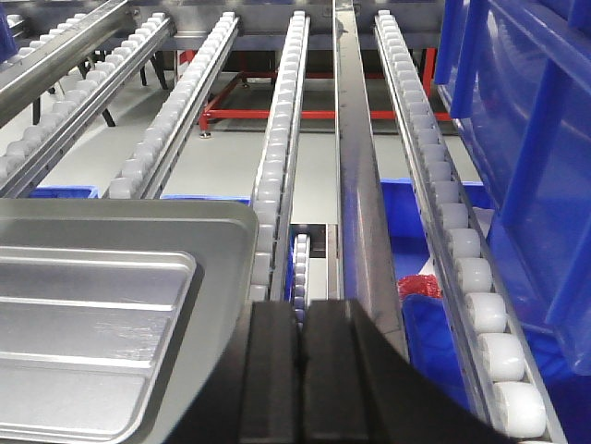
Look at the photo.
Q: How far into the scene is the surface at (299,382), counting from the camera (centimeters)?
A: 8.4 cm
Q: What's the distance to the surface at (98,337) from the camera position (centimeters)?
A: 30.7 cm
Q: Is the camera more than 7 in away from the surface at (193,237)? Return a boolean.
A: True
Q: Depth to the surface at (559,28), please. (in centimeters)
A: 28.3 cm
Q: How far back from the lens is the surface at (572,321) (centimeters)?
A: 28.6 cm
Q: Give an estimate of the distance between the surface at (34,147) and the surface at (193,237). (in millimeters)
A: 277 mm
